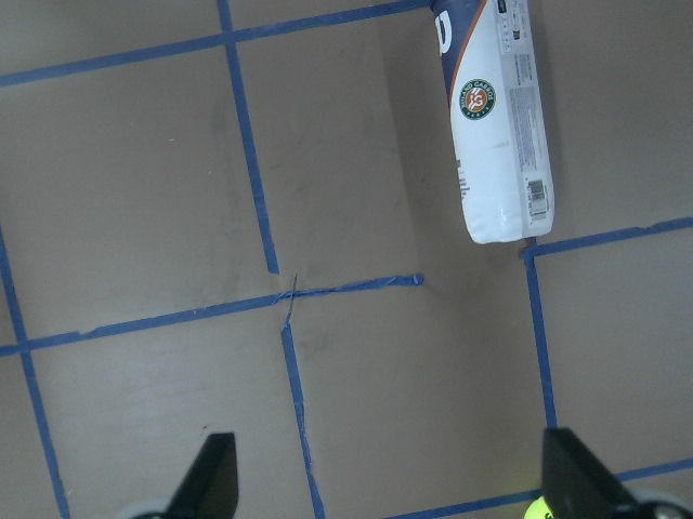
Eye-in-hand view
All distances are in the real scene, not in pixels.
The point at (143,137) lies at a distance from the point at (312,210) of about 16.5 cm.
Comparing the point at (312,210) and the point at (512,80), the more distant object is the point at (312,210).
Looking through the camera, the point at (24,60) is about 44.3 cm away.
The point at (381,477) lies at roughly 49.0 cm from the camera.
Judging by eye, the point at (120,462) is 48.3 cm from the camera.
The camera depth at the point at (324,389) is 48.0 cm.
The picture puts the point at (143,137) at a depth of 45.2 cm.
